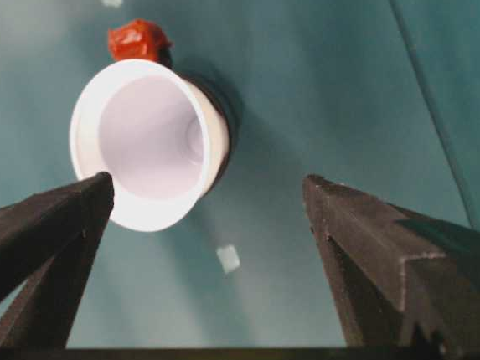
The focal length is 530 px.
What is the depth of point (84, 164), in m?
0.262
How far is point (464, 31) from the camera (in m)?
0.309
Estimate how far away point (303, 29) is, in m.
0.318
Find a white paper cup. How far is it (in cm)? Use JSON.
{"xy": [145, 126], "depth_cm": 29.8}
